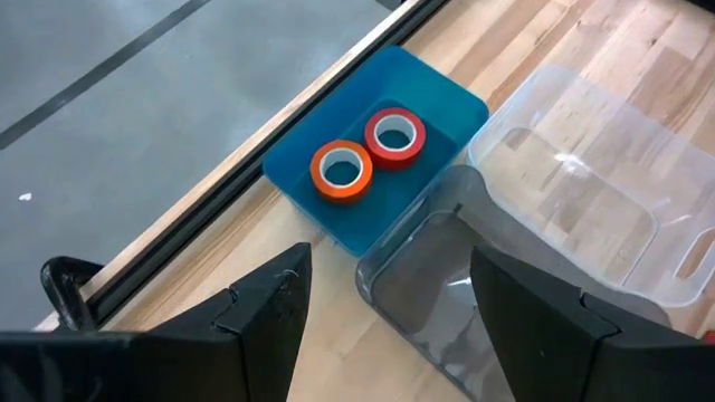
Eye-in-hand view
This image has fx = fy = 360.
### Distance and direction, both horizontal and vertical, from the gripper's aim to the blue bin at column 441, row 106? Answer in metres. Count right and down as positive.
(0.073, -0.023)

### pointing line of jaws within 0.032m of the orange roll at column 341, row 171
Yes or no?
No

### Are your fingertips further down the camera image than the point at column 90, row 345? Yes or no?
No

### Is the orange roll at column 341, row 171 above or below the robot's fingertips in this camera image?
Above

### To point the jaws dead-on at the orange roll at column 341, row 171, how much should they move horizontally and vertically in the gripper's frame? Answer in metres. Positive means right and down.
(-0.030, 0.039)

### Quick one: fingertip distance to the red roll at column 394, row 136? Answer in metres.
0.292

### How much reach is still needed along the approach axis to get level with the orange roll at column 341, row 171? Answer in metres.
0.260

